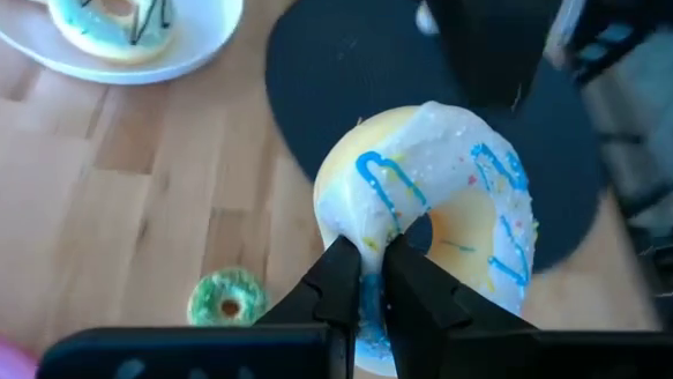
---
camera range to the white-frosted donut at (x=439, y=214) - 13 cm.
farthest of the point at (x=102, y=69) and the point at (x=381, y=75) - The point at (x=381, y=75).
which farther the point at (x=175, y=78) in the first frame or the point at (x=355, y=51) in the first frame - The point at (x=355, y=51) in the first frame.
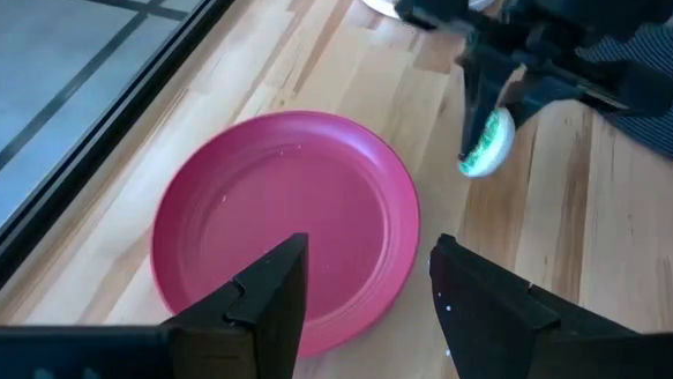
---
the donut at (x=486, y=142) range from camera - 24 cm.
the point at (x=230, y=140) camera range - 32 cm.
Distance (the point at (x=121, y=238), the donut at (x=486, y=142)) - 29 cm.
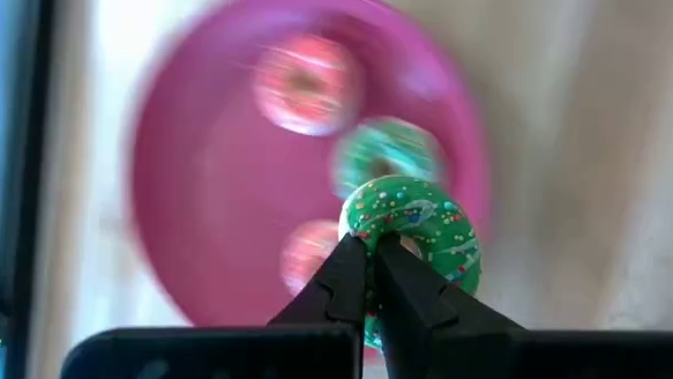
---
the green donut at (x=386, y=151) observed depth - 18 cm.
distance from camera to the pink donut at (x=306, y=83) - 19 cm.
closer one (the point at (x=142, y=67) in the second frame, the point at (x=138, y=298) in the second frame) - The point at (x=138, y=298) in the second frame.
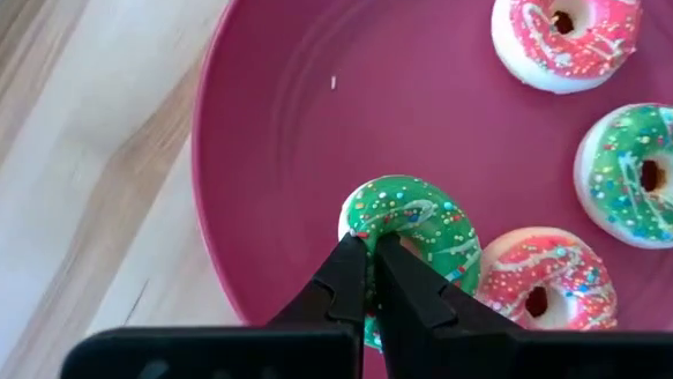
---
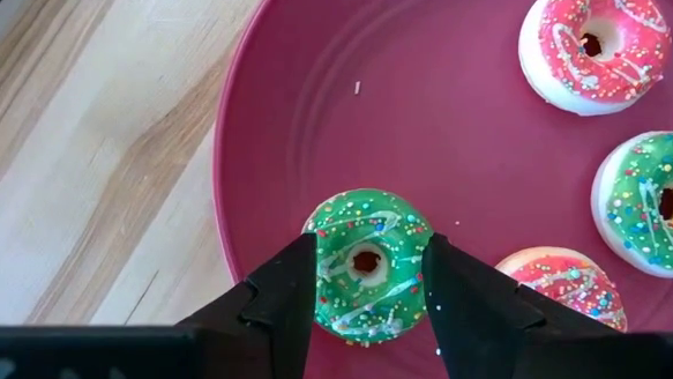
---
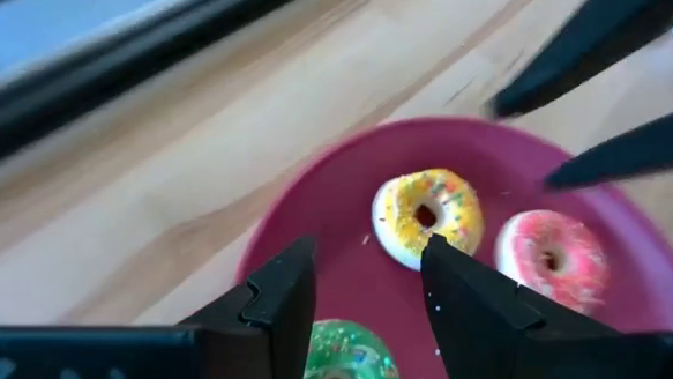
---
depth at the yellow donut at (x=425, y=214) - 17 cm.
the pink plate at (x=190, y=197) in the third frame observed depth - 23 cm.
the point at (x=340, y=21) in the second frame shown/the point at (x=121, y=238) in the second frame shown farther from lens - The point at (x=340, y=21) in the second frame shown.
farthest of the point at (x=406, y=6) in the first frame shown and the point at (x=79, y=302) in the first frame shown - The point at (x=406, y=6) in the first frame shown.
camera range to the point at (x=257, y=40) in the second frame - 42 cm.
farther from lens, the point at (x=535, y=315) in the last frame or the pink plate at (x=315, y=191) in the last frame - The pink plate at (x=315, y=191) in the last frame.
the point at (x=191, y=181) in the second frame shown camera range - 31 cm.
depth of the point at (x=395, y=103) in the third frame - 19 cm.
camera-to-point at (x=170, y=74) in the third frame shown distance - 21 cm.
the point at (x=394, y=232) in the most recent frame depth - 16 cm.
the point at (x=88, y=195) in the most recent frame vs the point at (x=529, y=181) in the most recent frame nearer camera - The point at (x=88, y=195) in the most recent frame.
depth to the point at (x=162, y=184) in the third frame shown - 23 cm.
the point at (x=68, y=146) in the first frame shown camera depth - 26 cm.
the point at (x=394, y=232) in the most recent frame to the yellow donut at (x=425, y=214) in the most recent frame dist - 2 cm.
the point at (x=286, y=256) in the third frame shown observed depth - 21 cm.
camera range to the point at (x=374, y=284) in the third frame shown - 9 cm.
